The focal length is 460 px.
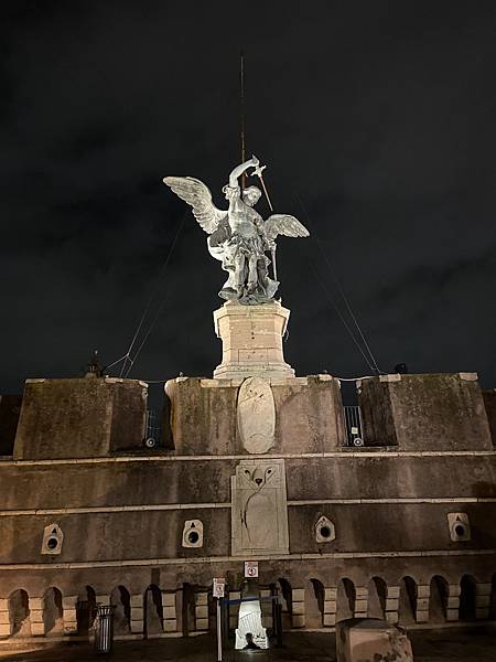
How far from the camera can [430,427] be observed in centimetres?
1245

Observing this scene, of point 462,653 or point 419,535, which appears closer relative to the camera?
point 462,653

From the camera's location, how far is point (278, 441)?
39.8 feet

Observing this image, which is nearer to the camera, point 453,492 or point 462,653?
point 462,653

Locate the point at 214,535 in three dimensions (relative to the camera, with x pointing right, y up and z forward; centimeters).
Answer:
(-81, -491, 1116)

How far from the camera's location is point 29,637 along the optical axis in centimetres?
1041

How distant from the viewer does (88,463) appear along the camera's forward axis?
11734 millimetres

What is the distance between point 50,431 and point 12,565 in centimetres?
309

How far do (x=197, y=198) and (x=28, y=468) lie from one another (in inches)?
375

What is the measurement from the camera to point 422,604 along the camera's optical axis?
35.8ft

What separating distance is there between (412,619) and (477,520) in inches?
112

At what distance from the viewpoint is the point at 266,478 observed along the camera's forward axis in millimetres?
11688

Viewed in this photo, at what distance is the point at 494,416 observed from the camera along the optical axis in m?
13.6

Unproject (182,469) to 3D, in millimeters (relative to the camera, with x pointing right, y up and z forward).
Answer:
(-1663, -3509, 11781)

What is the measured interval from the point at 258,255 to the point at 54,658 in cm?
1150

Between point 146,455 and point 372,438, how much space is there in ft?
20.4

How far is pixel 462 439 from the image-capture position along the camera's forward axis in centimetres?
1233

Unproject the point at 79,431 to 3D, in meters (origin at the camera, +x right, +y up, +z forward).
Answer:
(-4.35, -2.61, 12.02)

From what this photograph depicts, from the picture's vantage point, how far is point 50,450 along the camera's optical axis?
1180cm

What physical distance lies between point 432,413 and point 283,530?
5070 millimetres

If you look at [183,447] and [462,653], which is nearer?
[462,653]
